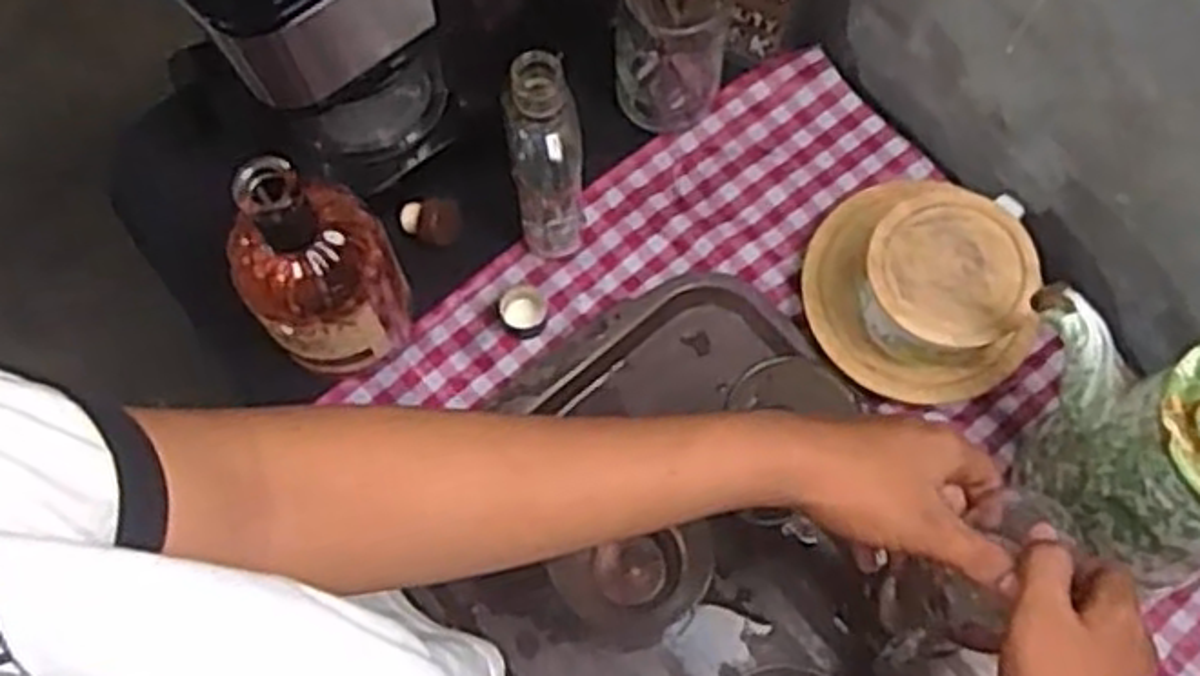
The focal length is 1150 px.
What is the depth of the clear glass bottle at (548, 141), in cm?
73.9
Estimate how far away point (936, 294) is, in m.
0.691
